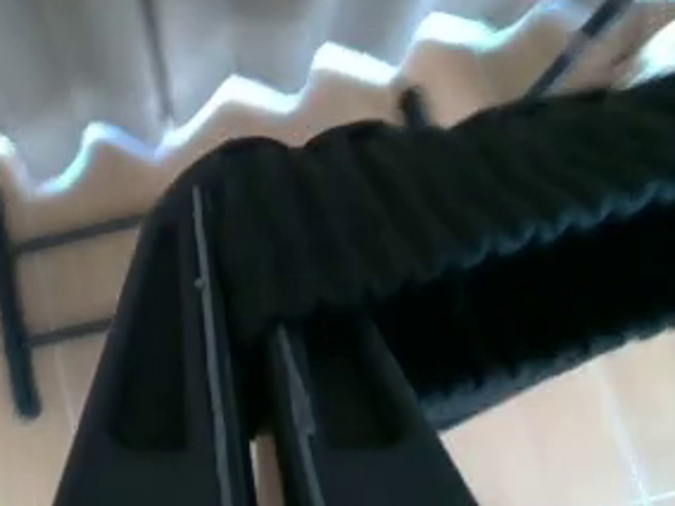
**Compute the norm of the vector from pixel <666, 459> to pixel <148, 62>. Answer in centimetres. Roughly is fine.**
approx. 100cm

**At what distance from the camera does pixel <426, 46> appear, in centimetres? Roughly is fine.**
approx. 146cm

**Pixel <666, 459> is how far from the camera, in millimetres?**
approx. 1332mm

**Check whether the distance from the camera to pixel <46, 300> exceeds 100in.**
no

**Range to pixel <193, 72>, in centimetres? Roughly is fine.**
approx. 118cm

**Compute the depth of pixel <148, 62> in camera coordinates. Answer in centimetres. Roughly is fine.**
approx. 105cm

